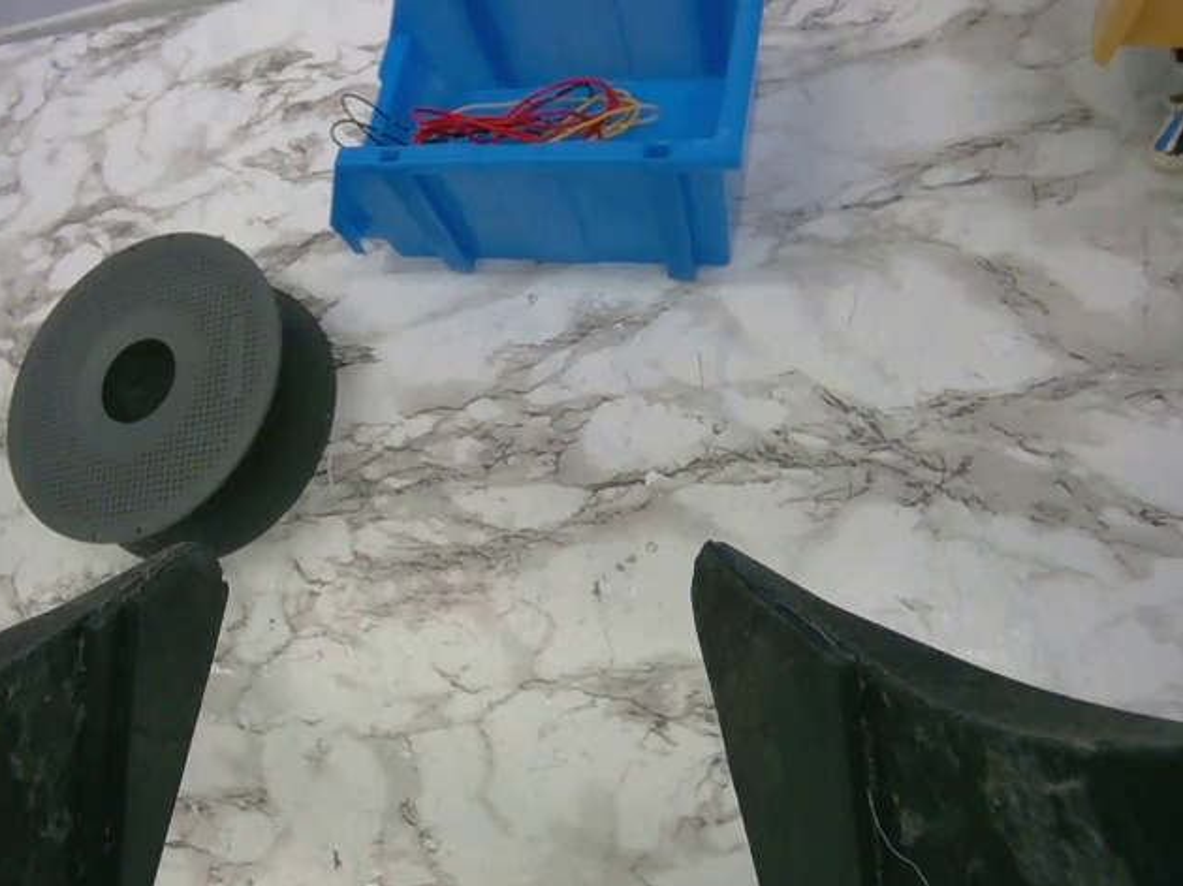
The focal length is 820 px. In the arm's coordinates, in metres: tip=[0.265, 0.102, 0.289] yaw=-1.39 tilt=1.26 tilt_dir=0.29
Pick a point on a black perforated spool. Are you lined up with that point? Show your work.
Black perforated spool: at (170, 348)
Spot straight below the gripper: (664, 688)
Gap right in the image ≈ -0.275 m
Gap up in the image ≈ 0.206 m
Image right, in the arm's axes = (cos(yaw), sin(yaw)) = (cos(-1.39), sin(-1.39)) = (0.180, -0.984)
Image up, in the arm's axes = (-sin(yaw), cos(yaw)) = (0.984, 0.180)
Move = gap right · image right + gap up · image up = -0.275 · (0.180, -0.984) + 0.206 · (0.984, 0.180) = (0.153, 0.308) m
Target = tip + move = (0.265, 0.102) + (0.153, 0.308) = (0.418, 0.410) m
Length of the move = √(0.153² + 0.308²) = 0.344 m
Lined up (within 0.02 m)? 0.344 ≥ 0.02, so no
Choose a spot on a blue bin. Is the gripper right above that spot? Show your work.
Blue bin: at (625, 198)
Spot straight below the gripper: (664, 688)
Gap right in the image ≈ 0.010 m (measured parallel to the ground, though from here the point appears left of the landing spot)
Gap up in the image ≈ 0.229 m
Image right, in the arm's axes = (cos(yaw), sin(yaw)) = (cos(-1.39), sin(-1.39)) = (0.180, -0.984)
Image up, in the arm's axes = (-sin(yaw), cos(yaw)) = (0.984, 0.180)
Move = gap right · image right + gap up · image up = 0.010 · (0.180, -0.984) + 0.229 · (0.984, 0.180) = (0.227, 0.031) m
Target = tip + move = (0.265, 0.102) + (0.227, 0.031) = (0.492, 0.133) m
Length of the move = √(0.227² + 0.031²) = 0.229 m
Lined up (within 0.02 m)? 0.229 ≥ 0.02, so no
